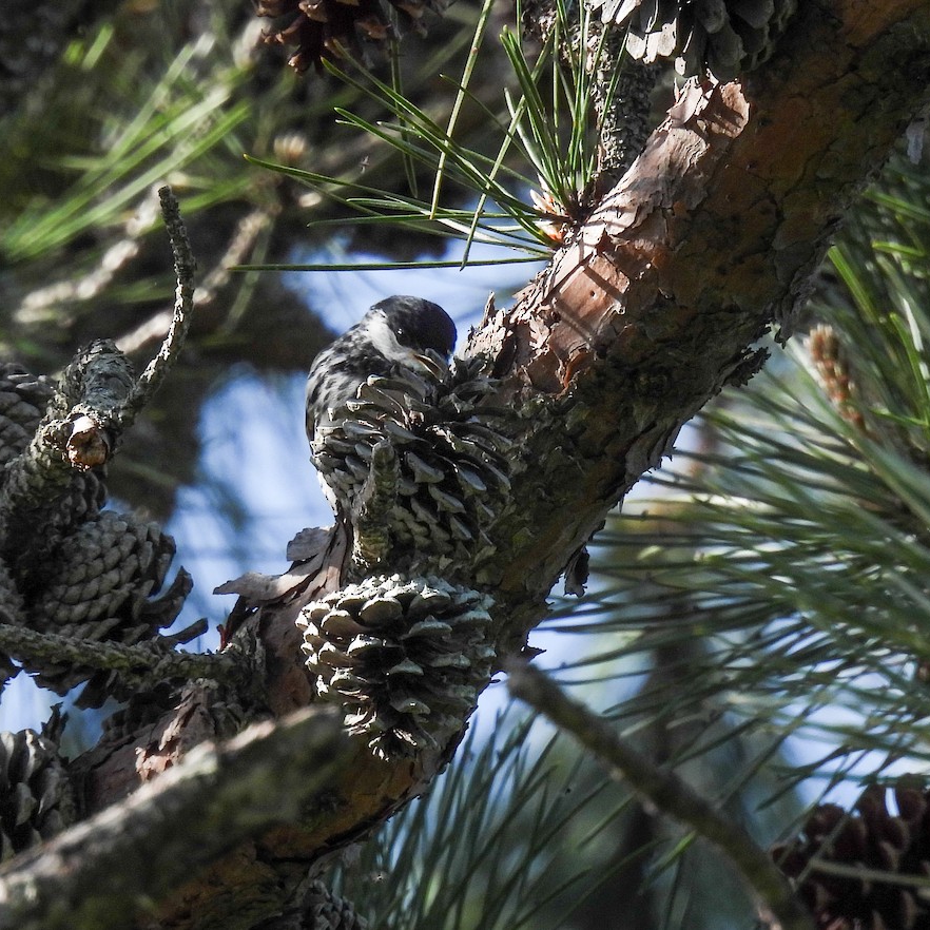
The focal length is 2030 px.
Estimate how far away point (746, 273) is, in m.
0.537
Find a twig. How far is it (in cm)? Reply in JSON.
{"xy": [110, 654], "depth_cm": 53.6}
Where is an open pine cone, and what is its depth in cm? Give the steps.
Pixel: (426, 462)
Edge pixels: (368, 381), (491, 550)
Size in pixels = √((491 - 368)² + (550 - 381)²) = 209 px
True size ≈ 5.5 cm
Distance = focal length × true size / size in pixels = 2030 × 5.5 / 209 = 53.4 cm
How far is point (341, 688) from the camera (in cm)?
52.9
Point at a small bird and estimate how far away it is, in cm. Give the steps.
Pixel: (378, 353)
Edge pixels: (308, 398), (444, 311)
Size in pixels = √((444 - 308)² + (398 - 311)²) = 161 px
True size ≈ 4.7 cm
Distance = focal length × true size / size in pixels = 2030 × 4.7 / 161 = 59.3 cm
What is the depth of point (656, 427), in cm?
55.2
